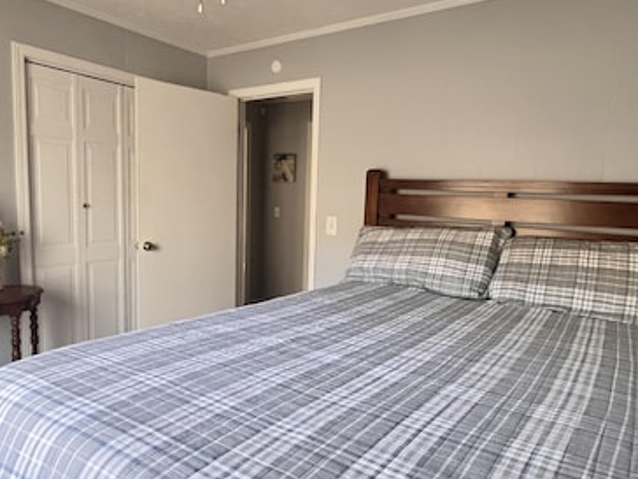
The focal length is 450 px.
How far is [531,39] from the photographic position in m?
2.33

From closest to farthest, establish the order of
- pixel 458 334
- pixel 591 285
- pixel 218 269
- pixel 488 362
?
pixel 488 362
pixel 458 334
pixel 591 285
pixel 218 269

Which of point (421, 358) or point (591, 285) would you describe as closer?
point (421, 358)

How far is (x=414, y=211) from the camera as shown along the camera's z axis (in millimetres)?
2696

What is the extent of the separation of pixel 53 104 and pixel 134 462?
2700 millimetres

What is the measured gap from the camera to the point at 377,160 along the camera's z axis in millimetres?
2888

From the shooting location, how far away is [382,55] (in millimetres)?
2839

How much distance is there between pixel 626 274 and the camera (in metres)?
1.83

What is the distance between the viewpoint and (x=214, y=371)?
3.81 feet

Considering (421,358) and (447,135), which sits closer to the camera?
(421,358)

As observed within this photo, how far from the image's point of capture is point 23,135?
2.69 meters

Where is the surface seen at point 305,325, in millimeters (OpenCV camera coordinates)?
(-41, 303, 1586)

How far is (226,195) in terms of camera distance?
3.61 meters

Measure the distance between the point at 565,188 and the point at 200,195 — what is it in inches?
96.1

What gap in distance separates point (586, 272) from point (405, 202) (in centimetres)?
110

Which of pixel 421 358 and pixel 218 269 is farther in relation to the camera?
pixel 218 269

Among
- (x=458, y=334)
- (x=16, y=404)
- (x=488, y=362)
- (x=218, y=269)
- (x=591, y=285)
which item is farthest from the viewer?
(x=218, y=269)

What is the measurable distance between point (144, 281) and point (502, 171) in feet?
7.98

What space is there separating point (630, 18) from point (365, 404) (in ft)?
7.32

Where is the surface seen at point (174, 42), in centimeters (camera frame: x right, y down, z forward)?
(-106, -145, 345)

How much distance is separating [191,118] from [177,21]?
2.04ft

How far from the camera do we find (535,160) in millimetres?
2337

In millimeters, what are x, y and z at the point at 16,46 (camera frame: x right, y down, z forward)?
(-1683, -1076, 2637)
